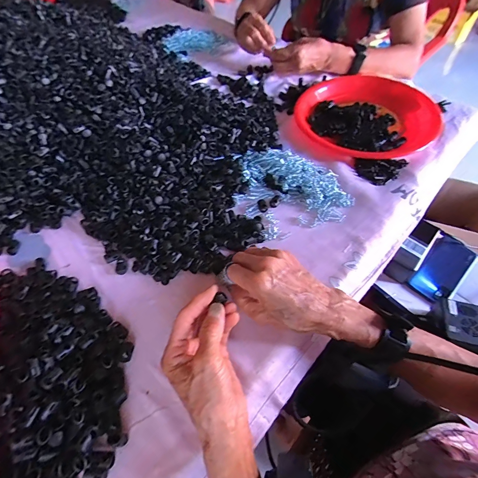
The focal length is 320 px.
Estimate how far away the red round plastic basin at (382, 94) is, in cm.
62.5
